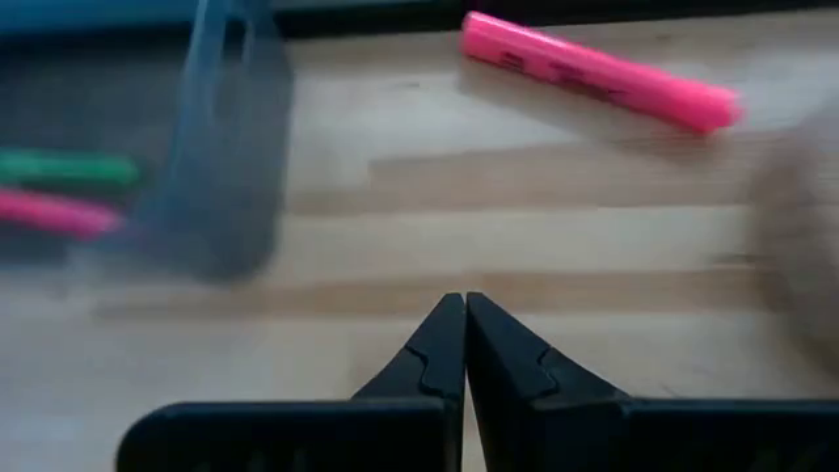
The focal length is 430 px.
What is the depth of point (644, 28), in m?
0.20
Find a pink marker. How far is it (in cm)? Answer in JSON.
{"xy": [695, 104], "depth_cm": 17.6}
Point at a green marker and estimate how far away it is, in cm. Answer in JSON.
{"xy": [30, 168], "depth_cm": 18.9}
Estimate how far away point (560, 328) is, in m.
0.17
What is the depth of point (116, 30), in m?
0.21
